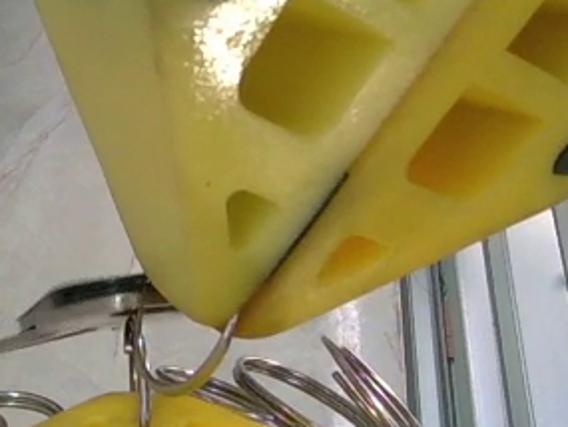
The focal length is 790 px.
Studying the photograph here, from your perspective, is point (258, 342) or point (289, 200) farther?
point (258, 342)

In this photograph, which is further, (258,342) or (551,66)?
(258,342)

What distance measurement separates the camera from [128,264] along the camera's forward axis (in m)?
0.260

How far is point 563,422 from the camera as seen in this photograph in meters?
0.275

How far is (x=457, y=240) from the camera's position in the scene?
0.081m

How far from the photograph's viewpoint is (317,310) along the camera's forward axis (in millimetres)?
81

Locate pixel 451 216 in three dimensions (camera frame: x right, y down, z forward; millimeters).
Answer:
(15, 0, 78)

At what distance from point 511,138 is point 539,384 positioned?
22.1 centimetres

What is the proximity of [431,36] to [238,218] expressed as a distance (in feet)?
0.072

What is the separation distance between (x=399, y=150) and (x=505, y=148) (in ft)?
0.040

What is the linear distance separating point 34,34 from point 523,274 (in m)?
0.204

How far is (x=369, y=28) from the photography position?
0.061 metres

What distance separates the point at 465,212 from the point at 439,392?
203 millimetres

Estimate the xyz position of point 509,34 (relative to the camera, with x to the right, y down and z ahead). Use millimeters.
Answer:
(18, -15, 68)

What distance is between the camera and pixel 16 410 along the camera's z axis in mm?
227

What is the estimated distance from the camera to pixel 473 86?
71mm

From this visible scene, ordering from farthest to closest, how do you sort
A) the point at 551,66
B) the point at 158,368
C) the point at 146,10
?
the point at 158,368
the point at 551,66
the point at 146,10

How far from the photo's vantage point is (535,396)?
277 millimetres

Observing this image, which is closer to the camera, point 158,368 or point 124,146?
point 124,146

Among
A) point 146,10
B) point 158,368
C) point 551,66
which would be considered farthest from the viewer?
point 158,368

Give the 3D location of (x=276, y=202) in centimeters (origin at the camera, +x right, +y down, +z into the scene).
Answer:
(-0.1, -0.1, 6.7)

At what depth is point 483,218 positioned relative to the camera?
0.264ft

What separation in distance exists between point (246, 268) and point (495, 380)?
0.223m
